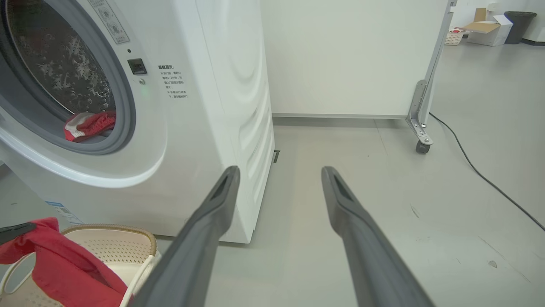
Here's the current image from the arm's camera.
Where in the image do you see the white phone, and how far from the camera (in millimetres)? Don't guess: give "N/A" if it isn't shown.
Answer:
N/A
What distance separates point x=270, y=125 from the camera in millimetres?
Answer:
735
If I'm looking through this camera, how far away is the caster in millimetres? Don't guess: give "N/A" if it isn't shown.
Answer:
761
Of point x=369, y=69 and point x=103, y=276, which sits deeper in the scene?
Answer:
point x=369, y=69
